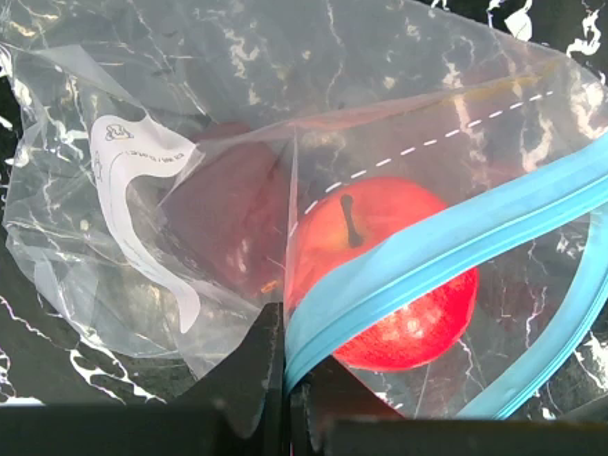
### If I'm looking through this camera, how far away is pixel (78, 115)? (Unit: m) No need to be exact.
Measured from the camera, pixel (78, 115) is 0.28 meters away.

### If I'm looking through this camera, how far away is the teal-blue zipper at (476, 236)? (Unit: m) No need to be exact.
Measured from the camera, the teal-blue zipper at (476, 236) is 0.11 meters away.

### If I'm looking through this camera, how far away is pixel (464, 68)? (Unit: m) No need to be exact.
Measured from the camera, pixel (464, 68) is 0.31 meters away.

### If I'm looking through this camera, how far away is the zip-top bag at (198, 65)? (Unit: m) No need to be exact.
Measured from the camera, the zip-top bag at (198, 65) is 0.29 meters away.

### If I'm looking through this camera, how far away is pixel (53, 125)? (Unit: m) No need to be exact.
Measured from the camera, pixel (53, 125) is 0.28 meters away.

### If I'm looking through this camera, how far away is pixel (406, 114)? (Unit: m) No need to be exact.
Measured from the camera, pixel (406, 114) is 0.30 meters away.

### If I'm looking through this camera, how far away is pixel (131, 6)? (Unit: m) No need to be exact.
Looking through the camera, pixel (131, 6) is about 0.28 meters away.

### Could you estimate how far pixel (300, 100) is from the camera? (Unit: m) No need to be exact.
Judging by eye, pixel (300, 100) is 0.30 meters from the camera.

